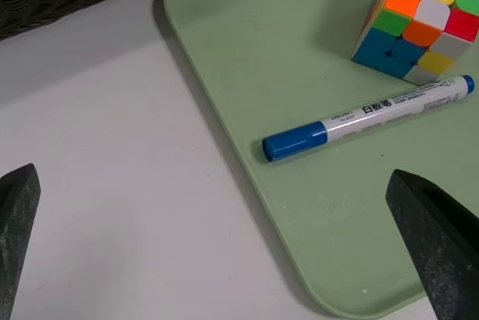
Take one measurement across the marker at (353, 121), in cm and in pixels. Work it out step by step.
True size ≈ 14.6 cm
Endpoints: (263, 151), (473, 82)
Size in the image = √((473 − 263)² + (151 − 82)²) = 221 px
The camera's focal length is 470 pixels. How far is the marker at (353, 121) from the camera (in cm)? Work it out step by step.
Distance from the camera = focal length × true size / size in the image = 470 × 14.6 / 221 = 31.0 cm
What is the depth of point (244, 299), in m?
0.282
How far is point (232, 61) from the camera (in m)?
0.324
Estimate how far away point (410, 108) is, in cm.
29.7
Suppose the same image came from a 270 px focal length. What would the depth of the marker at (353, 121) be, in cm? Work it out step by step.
Distance from the camera = focal length × true size / size in the image = 270 × 14.6 / 221 = 17.8 cm
